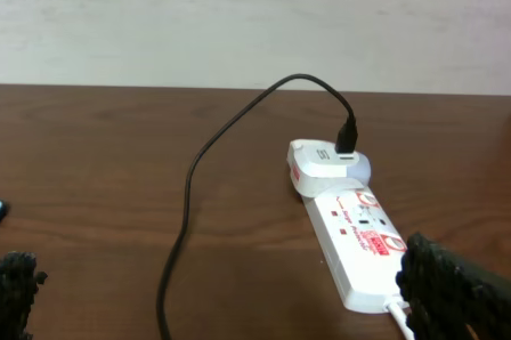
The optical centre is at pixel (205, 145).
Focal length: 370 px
Question: where is the white adaptor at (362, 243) relative to the camera? answer as x, y, z in cm, using x forward, y left, z up.
Answer: 29.5, -12.6, -7.8

